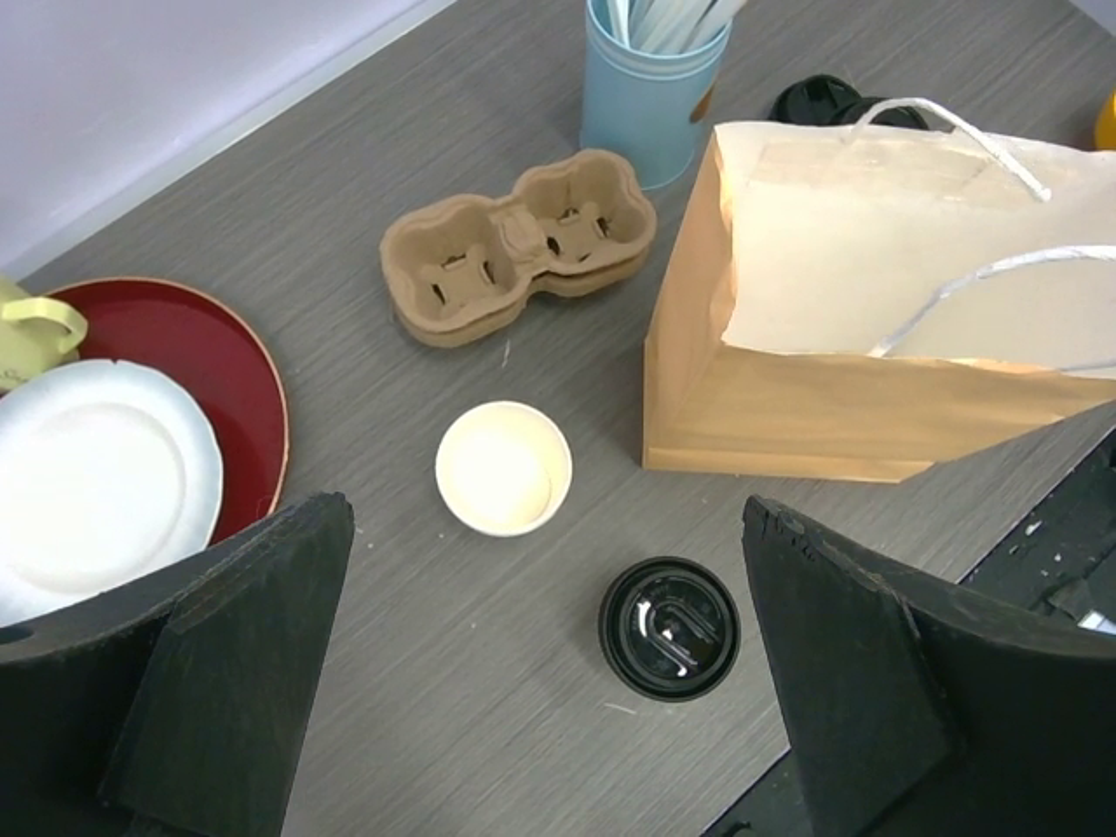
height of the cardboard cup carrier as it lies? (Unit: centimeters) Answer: roughly 7.8cm
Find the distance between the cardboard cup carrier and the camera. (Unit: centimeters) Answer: roughly 56.2cm
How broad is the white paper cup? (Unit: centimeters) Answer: roughly 8.7cm
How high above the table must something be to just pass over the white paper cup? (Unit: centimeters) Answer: roughly 10.5cm
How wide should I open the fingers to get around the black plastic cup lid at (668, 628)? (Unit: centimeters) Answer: roughly 8.6cm
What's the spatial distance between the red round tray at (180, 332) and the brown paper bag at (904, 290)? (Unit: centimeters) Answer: roughly 54.5cm
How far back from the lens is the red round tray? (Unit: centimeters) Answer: roughly 57.3cm
